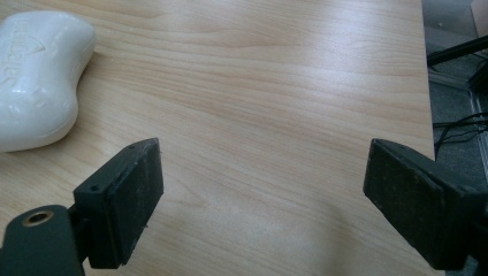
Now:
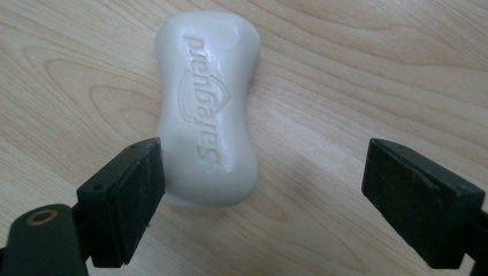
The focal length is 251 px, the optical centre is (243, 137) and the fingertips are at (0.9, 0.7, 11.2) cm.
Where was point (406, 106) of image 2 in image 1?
[236, 70]
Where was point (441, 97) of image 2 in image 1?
[264, 62]
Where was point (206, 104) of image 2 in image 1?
[17, 52]
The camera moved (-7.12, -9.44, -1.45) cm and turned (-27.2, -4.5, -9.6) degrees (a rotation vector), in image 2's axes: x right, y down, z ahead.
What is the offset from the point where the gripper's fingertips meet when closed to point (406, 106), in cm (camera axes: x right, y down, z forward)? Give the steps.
In image 1: (236, 70)
Lens distortion: small
Corrected for the turn = (236, 70) rotated by (27.2, 4.5, 9.6) degrees = (284, -88)
Shift in y = -88 − 106 = -194 px
Pixels from centre = -88 − 137 = -225 px
Depth = (focal length × move down − pixels from centre × move ahead) ÷ shift = (251 × (-9.44) − (-225) × (-1.45)) ÷ (-194) = (-2369.44 − 326.25) ÷ (-194) = -2695.69 ÷ (-194) = 13.9 cm
Right of the camera = (x − centre x) × depth ÷ focal length = (406 − 243) × 13.9 ÷ 251 = 9.0 cm
Down from the camera = (y − centre y) × depth ÷ focal length = (106 − 137) × 13.9 ÷ 251 = -1.7 cm
Offset = (right, down, depth) − fingertips = (9.0, -1.7, 13.9) − (0.9, 0.7, 11.2) = (8.1, -2.4, 2.7) cm
If I closed now, would that point be between the fingertips? no
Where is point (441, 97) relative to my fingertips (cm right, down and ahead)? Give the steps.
In image 1: (264, 62)
Lens distortion: small
Corrected for the turn = (264, 62) rotated by (27.2, 4.5, 9.6) degrees = (323, -97)
Shift in y = -97 − 97 = -194 px
Pixels from centre = -97 − 137 = -234 px
Depth = (focal length × move down − pixels from centre × move ahead) ÷ shift = (251 × (-9.44) − (-234) × (-1.45)) ÷ (-194) = (-2369.44 − 339.3) ÷ (-194) = -2708.74 ÷ (-194) = 14.0 cm
Right of the camera ≈ 11.2 cm
Down from the camera ≈ -2.3 cm
Offset = (right, down, depth) − fingertips = (11.2, -2.3, 14.0) − (0.9, 0.7, 11.2) = (10.3, -3.0, 2.8) cm
If I closed now, would that point be between the fingertips? no
